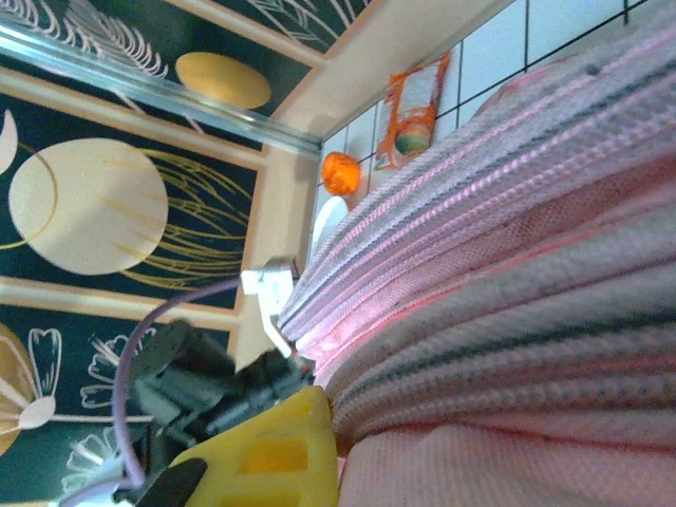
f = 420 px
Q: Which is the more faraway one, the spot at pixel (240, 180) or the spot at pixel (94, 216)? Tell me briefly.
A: The spot at pixel (240, 180) sits farther back.
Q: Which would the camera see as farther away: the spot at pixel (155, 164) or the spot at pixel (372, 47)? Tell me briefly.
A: The more distant is the spot at pixel (155, 164).
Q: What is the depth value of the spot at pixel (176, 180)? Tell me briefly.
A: I'd say 831 mm.
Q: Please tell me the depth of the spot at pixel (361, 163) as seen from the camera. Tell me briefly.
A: I'd say 733 mm.
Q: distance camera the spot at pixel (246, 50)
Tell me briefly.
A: Around 694 mm.
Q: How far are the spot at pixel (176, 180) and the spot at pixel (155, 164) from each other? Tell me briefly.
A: It comes to 48 mm.
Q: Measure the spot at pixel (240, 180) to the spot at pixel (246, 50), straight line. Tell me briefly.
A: Close to 277 mm.
